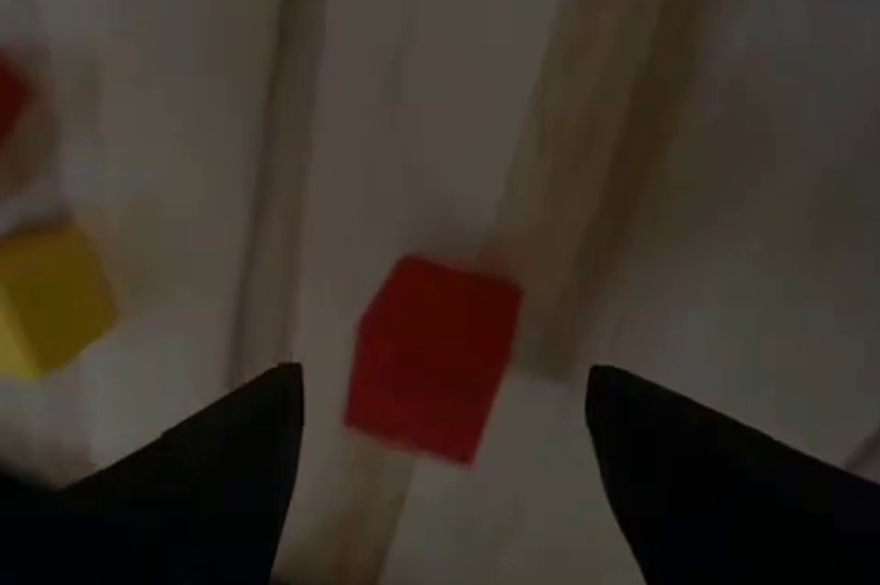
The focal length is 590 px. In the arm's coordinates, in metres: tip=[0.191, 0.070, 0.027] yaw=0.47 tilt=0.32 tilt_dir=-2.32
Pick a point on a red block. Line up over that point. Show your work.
Red block: pixel (434, 344)
Where the gripper would land: (460, 380)
Gap right in the image ≈ -0.007 m
Gap up in the image ≈ 0.005 m
Image right, in the arm's axes = (cos(yaw), sin(yaw)) = (cos(0.47), sin(0.47)) = (0.892, 0.453)
Image up, in the arm's axes = (-sin(yaw), cos(yaw)) = (-0.453, 0.892)
Move = gap right × image right + gap up × image up = -0.007 × (0.892, 0.453) + 0.005 × (-0.453, 0.892) = (-0.009, 0.001) m
Target = tip + move = (0.191, 0.070) + (-0.009, 0.001) = (0.182, 0.071) m
Distance to move = √((-0.009)² + 0.001²) = 0.009 m
Already lined up (within 0.02 m)? 0.009 < 0.02, so yes
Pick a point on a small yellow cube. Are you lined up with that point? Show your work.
Small yellow cube: pixel (15, 298)
Where the gripper would land: (460, 380)
Gap right in the image ≈ -0.118 m
Gap up in the image ≈ -0.003 m
Image right, in the arm's axes = (cos(yaw), sin(yaw)) = (cos(0.47), sin(0.47)) = (0.892, 0.453)
Image up, in the arm's axes = (-sin(yaw), cos(yaw)) = (-0.453, 0.892)
Move = gap right × image right + gap up × image up = -0.118 × (0.892, 0.453) + (-0.003) × (-0.453, 0.892) = (-0.104, -0.056) m
Target = tip + move = (0.191, 0.070) + (-0.104, -0.056) = (0.087, 0.014) m
Distance to move = √((-0.104)² + (-0.056)²) = 0.118 m
Lined up (within 0.02 m)? 0.118 ≥ 0.02, so no
